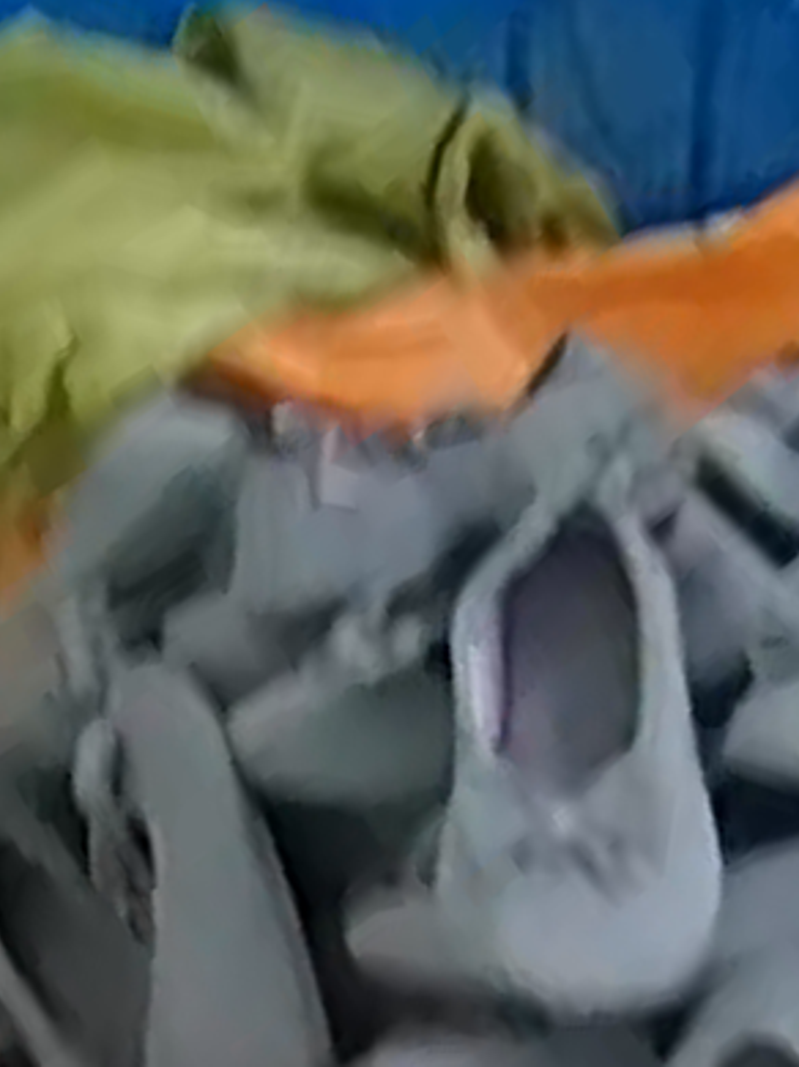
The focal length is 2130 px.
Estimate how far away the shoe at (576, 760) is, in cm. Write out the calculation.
Edge pixels: (580, 506), (576, 1015)
Physical span parallel to the image plane ~ 19.1 cm
Span in pixels = sqrt((580 - 576)**2 + (1015 - 506)**2) = 509 px
Distance = focal length * physical span / span in pixels = 2130 * 19.1 / 509 = 79.9 cm
